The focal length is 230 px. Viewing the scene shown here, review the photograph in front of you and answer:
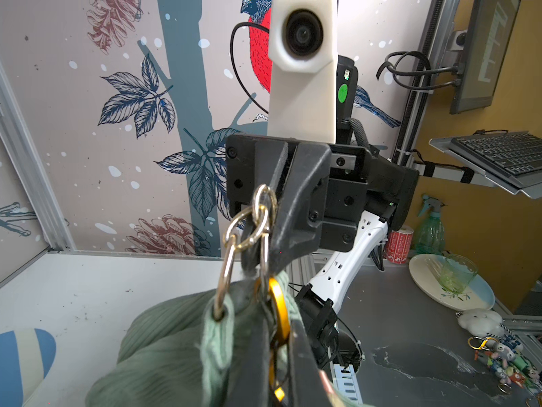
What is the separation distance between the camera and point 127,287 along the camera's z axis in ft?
2.031

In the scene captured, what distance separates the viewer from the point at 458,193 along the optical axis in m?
0.716

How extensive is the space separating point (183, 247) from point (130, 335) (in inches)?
28.12

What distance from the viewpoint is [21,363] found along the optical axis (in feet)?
1.492

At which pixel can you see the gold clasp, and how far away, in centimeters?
[281,306], 8.7 centimeters

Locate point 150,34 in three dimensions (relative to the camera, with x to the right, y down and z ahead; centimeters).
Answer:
(-27.1, -35.7, 51.9)

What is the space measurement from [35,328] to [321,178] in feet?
2.301

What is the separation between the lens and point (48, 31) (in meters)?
0.524

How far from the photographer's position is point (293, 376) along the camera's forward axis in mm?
68

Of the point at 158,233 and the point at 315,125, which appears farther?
the point at 158,233

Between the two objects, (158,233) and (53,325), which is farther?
(158,233)

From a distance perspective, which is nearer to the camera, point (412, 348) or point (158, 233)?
point (412, 348)

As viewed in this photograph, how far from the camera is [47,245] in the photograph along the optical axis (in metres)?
0.771

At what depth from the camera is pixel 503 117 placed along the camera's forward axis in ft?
2.015

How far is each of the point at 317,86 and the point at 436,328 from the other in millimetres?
645

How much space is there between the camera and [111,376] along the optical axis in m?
0.101

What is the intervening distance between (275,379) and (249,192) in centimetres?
11.6

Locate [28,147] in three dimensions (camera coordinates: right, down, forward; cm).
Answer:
(-65.2, -14.4, 63.9)
